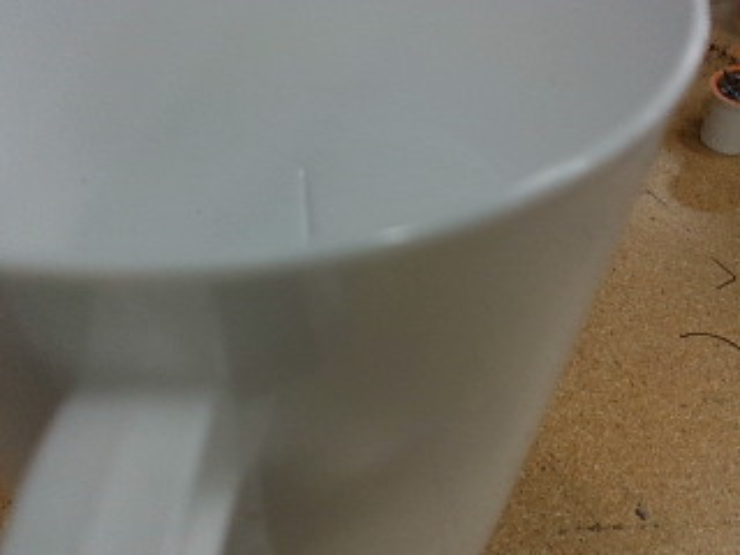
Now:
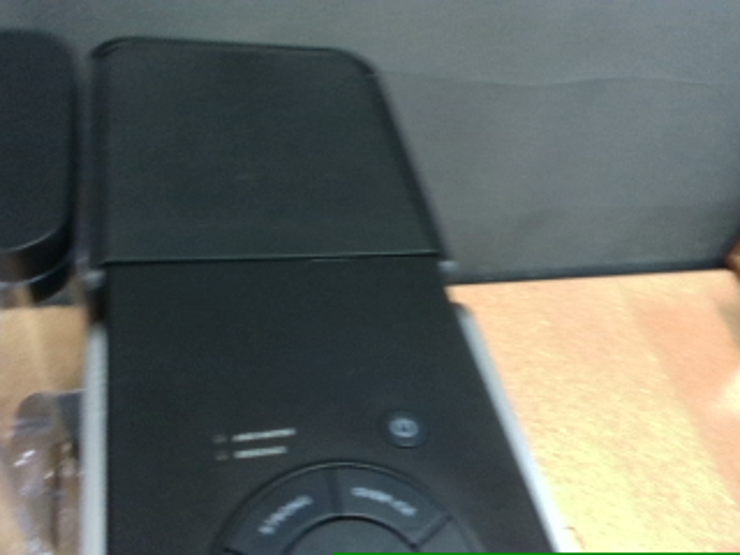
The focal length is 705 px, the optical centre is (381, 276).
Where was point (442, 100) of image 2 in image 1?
out of view
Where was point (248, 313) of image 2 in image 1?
out of view
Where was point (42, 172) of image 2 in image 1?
out of view
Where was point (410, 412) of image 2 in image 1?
out of view
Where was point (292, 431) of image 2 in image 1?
out of view
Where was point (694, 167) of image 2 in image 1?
out of view
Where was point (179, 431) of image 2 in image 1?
out of view
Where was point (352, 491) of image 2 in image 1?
out of view
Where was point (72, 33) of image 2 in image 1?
out of view
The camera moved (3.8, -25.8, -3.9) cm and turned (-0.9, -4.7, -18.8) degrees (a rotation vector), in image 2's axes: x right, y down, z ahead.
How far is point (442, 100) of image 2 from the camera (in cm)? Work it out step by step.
In image 1: out of view, so can't triangulate
Depth by eye: about 54.0 cm
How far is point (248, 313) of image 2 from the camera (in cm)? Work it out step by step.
In image 1: out of view, so can't triangulate
Depth by eye: about 21.4 cm
